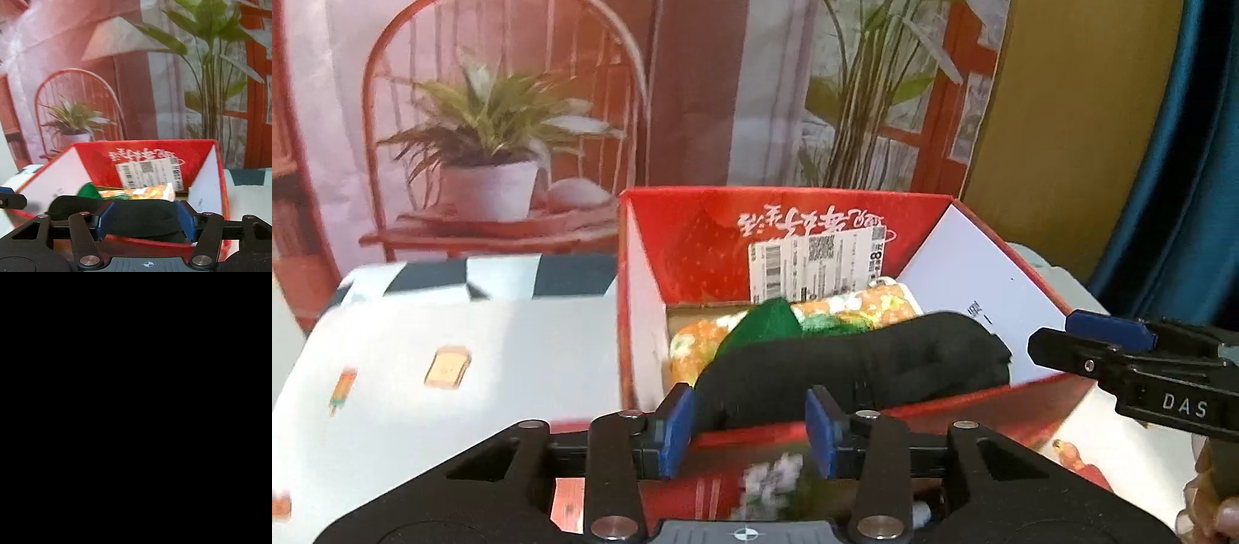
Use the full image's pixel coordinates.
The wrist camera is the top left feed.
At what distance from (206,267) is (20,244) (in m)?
0.068

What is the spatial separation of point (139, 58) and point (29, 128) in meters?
0.601

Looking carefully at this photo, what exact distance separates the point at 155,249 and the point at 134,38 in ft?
1.794

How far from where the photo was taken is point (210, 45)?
46.0cm

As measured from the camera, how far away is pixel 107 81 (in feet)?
1.972

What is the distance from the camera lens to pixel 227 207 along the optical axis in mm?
164

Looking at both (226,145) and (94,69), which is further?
(94,69)

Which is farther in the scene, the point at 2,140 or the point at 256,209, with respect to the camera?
the point at 2,140

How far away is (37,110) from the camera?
29.19 inches

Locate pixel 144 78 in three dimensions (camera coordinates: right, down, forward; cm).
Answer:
(2.4, -17.4, 56.3)

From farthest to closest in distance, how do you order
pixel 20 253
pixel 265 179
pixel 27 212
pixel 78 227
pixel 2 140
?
pixel 2 140, pixel 265 179, pixel 27 212, pixel 78 227, pixel 20 253

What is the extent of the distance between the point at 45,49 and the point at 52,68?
8.4 cm

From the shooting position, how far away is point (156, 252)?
13.1 cm

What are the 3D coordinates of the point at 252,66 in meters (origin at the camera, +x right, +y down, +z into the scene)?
(0.318, -0.204, 0.437)

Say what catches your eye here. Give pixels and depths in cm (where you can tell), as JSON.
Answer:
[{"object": "black cloth", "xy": [145, 216]}, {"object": "red box", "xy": [155, 152], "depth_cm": 36.1}]

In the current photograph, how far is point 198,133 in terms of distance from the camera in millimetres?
570

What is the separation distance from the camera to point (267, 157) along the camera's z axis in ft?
1.641

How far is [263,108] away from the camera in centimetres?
46.5
